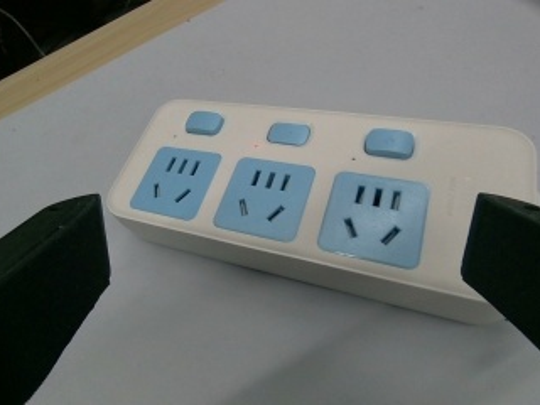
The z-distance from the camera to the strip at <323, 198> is 5.5 in.
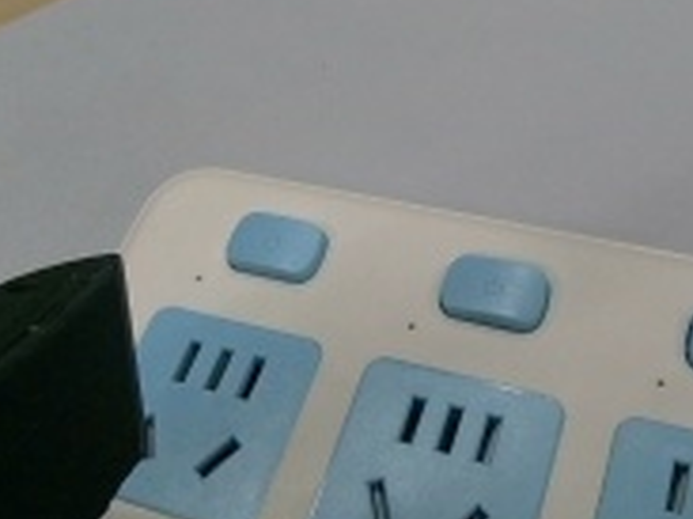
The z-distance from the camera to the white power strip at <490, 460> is 4.9 in.
